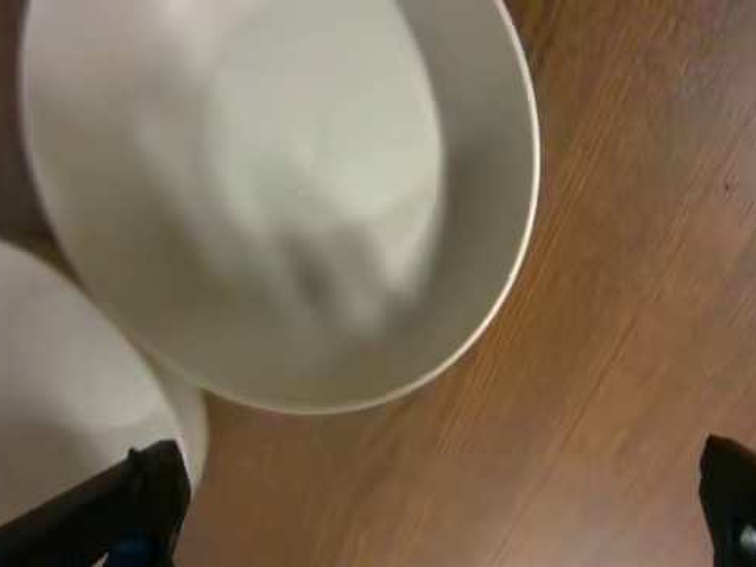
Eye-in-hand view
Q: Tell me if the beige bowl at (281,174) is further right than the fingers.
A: Nope
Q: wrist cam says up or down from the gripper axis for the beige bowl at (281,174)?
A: up
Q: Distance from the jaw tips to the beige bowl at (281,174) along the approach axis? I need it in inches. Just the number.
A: 6.5
